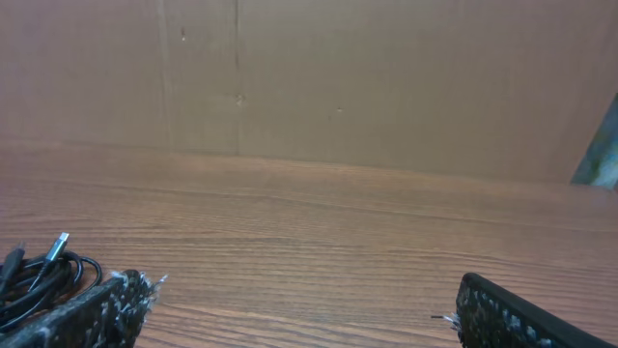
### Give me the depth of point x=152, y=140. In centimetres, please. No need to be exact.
65

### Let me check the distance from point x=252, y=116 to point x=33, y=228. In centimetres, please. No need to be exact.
37

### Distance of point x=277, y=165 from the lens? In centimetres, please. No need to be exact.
61

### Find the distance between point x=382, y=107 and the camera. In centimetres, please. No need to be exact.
58

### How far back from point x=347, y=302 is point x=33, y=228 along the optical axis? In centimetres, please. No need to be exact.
8

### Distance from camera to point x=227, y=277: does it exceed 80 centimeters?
no

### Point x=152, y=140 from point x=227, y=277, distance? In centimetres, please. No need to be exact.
43

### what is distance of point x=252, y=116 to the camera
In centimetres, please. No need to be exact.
61

